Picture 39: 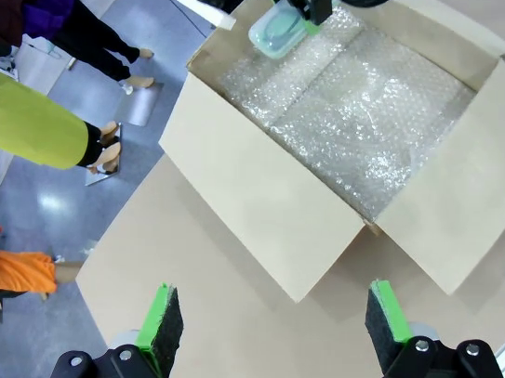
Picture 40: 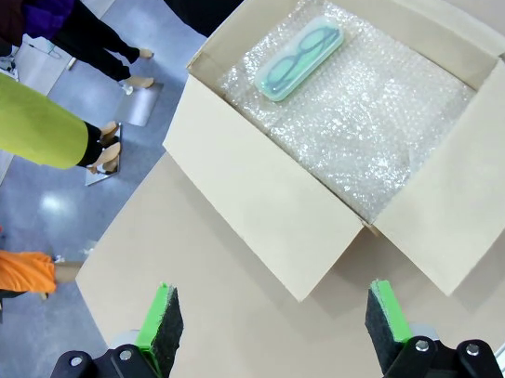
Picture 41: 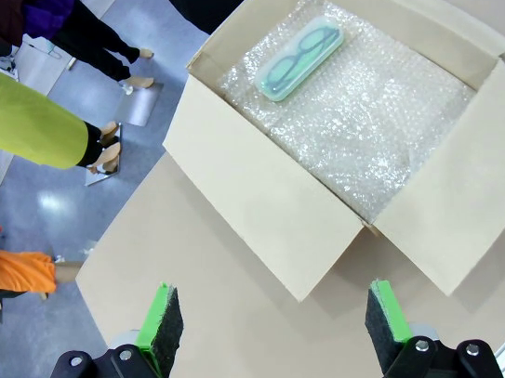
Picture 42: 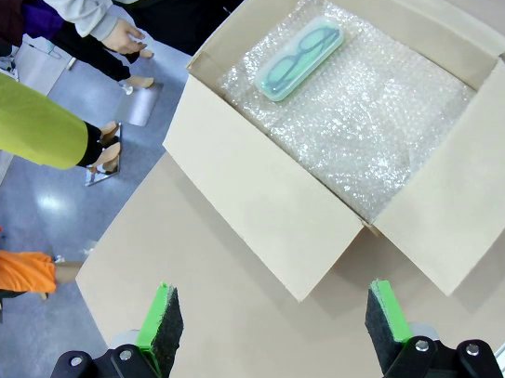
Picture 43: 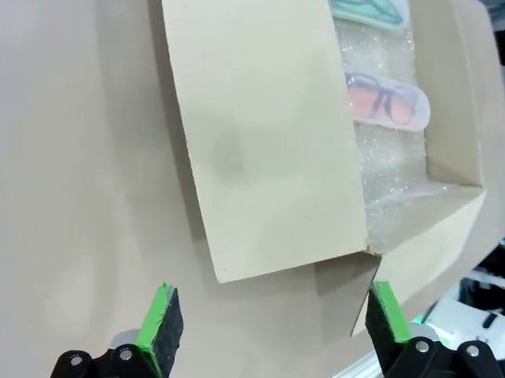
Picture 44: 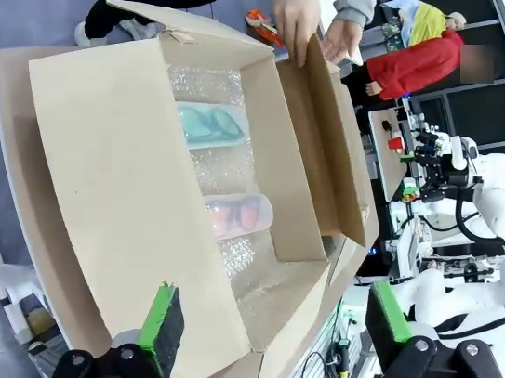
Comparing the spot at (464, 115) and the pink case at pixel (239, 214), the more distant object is the spot at (464, 115).
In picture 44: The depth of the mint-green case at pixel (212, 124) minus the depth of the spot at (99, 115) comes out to 22.0 cm.
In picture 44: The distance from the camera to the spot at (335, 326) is 112.9 cm.
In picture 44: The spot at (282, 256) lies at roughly 58.4 cm from the camera.
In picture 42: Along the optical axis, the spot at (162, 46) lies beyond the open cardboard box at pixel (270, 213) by 175.4 cm.
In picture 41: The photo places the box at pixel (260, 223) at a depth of 41.5 cm.
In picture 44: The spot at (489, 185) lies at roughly 70.7 cm from the camera.
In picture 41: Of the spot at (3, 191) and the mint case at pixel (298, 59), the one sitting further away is the spot at (3, 191).
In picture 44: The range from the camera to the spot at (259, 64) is 52.2 cm.
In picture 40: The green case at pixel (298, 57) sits 49.1 cm from the camera.
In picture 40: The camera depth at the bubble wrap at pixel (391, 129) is 42.3 cm.
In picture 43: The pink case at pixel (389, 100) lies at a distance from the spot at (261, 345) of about 34.0 cm.
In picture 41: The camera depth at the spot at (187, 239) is 54.4 cm.
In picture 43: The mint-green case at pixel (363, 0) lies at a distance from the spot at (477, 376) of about 40.6 cm.
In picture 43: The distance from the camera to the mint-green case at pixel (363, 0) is 35.1 cm.
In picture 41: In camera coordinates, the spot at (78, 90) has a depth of 255.1 cm.
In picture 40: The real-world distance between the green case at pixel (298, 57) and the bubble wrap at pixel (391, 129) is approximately 18.3 cm.
